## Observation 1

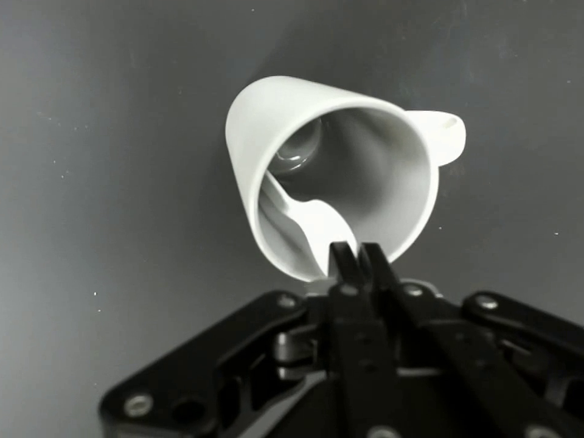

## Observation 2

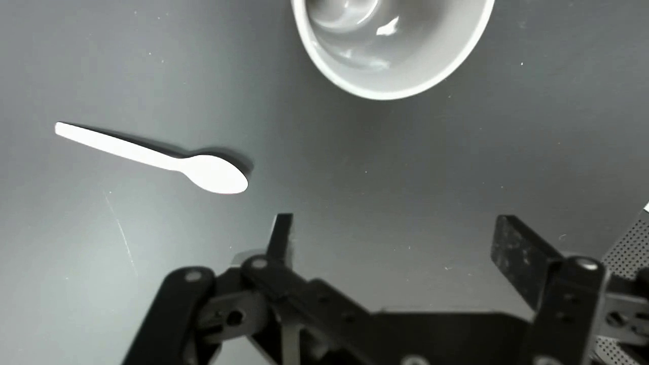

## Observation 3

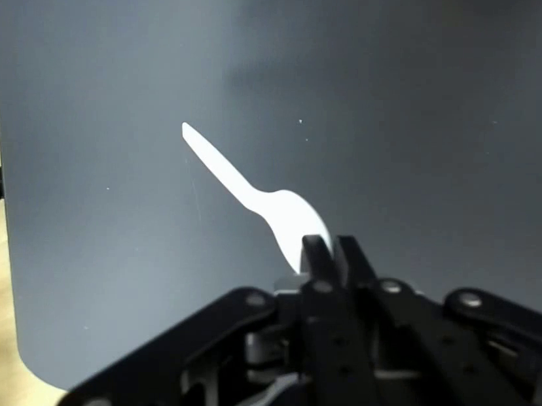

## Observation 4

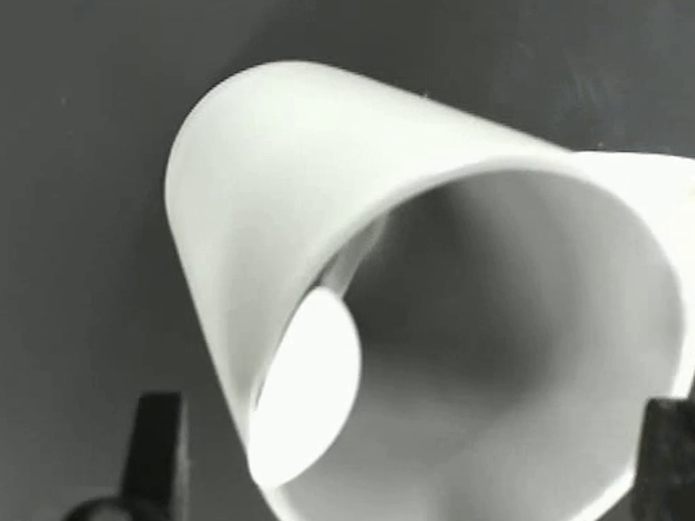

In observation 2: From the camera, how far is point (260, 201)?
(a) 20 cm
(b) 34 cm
(b) 34 cm
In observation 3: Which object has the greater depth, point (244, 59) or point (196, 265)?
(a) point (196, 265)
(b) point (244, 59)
(a) point (196, 265)
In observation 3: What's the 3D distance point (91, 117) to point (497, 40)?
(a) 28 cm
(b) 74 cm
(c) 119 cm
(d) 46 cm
(a) 28 cm
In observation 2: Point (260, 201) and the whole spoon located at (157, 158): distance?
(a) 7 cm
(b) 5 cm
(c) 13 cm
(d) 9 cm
(d) 9 cm
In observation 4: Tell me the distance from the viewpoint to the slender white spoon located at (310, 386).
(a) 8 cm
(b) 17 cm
(b) 17 cm
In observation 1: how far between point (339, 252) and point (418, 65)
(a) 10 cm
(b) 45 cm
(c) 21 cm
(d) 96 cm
(c) 21 cm
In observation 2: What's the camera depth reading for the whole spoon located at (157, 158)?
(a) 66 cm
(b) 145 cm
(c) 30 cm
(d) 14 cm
(c) 30 cm
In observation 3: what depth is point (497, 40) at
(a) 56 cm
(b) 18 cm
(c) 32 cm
(c) 32 cm
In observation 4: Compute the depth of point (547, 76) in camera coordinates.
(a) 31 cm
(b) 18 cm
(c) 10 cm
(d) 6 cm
(a) 31 cm
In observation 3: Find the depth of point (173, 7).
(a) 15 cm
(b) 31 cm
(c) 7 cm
(b) 31 cm
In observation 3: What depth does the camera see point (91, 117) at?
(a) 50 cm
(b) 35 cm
(b) 35 cm
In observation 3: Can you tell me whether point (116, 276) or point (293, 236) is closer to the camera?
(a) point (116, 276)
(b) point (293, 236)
(b) point (293, 236)
